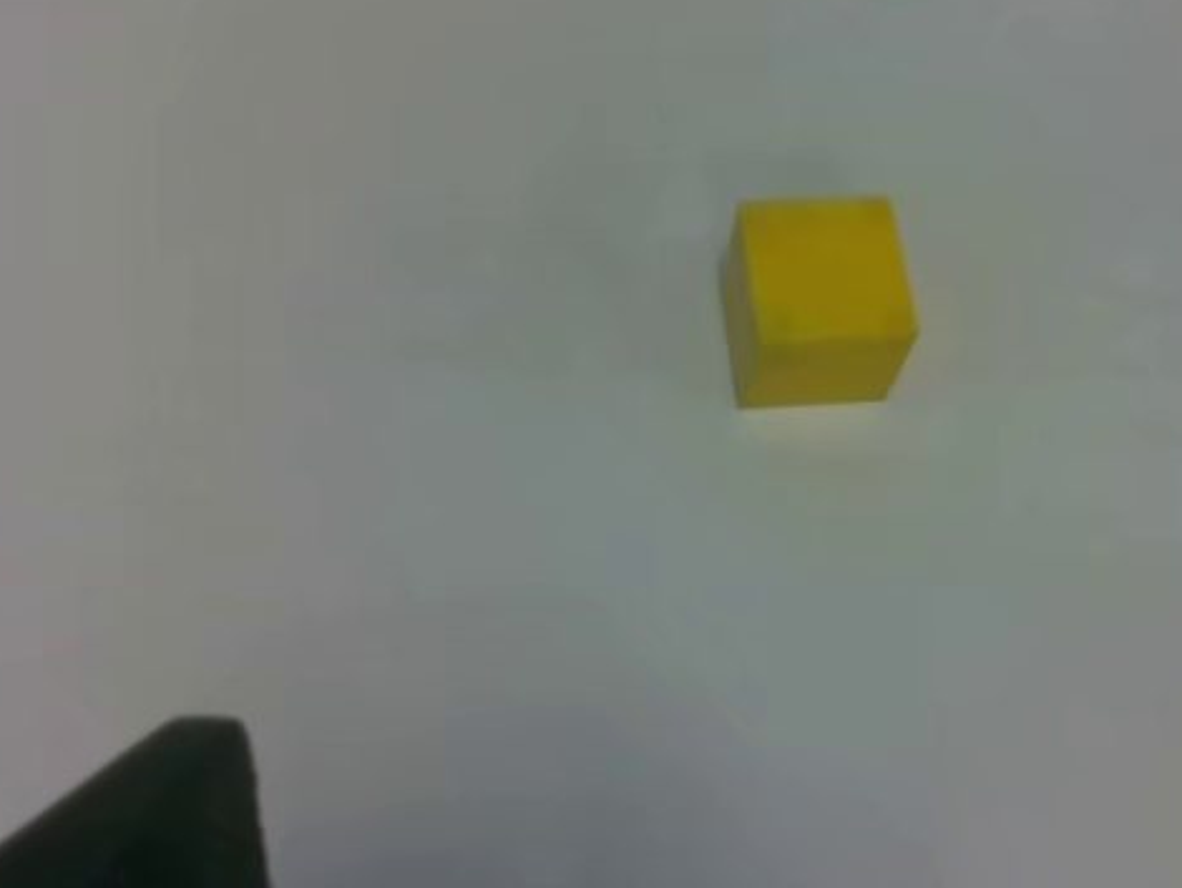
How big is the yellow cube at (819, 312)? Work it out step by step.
True size: about 5.1 cm
Opposite edges: (813, 200), (825, 404)
Size in the image = sqrt((825 - 813)^2 + (404 - 200)^2) = 204 px
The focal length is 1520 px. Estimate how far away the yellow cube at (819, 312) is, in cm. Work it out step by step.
Depth = focal length * true size / size in the image = 1520 * 5.1 / 204 = 38.0 cm
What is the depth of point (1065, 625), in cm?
36.8
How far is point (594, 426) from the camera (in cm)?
37.2
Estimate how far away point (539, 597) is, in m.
0.349
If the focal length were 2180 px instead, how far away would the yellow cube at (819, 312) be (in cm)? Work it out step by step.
Depth = focal length * true size / size in the image = 2180 * 5.1 / 204 = 54.5 cm
